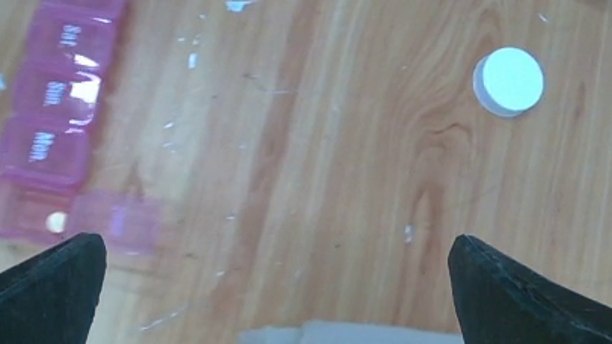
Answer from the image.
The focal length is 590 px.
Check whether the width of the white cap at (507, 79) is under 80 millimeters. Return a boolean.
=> True
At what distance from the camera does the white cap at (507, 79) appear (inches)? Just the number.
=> 13.5
